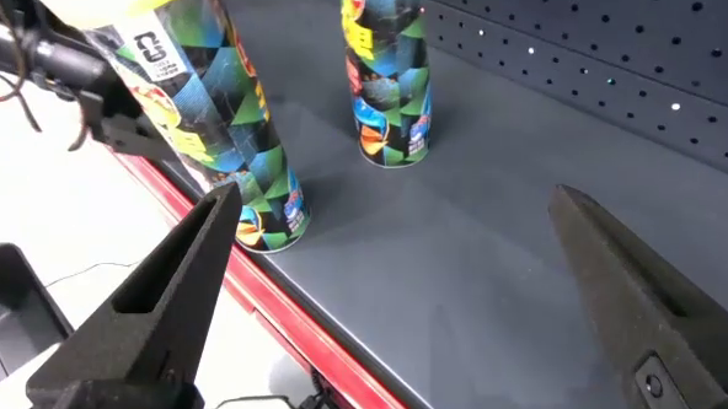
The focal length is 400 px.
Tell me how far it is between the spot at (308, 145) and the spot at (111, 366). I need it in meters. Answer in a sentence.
The actual distance between the spot at (308, 145) and the spot at (111, 366) is close to 0.318 m.
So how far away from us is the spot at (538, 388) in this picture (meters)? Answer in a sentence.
From the lens, the spot at (538, 388) is about 0.236 m away.
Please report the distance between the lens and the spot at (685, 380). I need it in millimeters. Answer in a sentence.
Relative to the camera, the spot at (685, 380) sits at a depth of 69 mm.
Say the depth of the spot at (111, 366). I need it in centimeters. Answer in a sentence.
From the viewpoint of this photo, the spot at (111, 366) is 6.4 cm away.
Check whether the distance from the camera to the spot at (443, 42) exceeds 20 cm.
yep
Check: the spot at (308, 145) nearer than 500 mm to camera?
yep
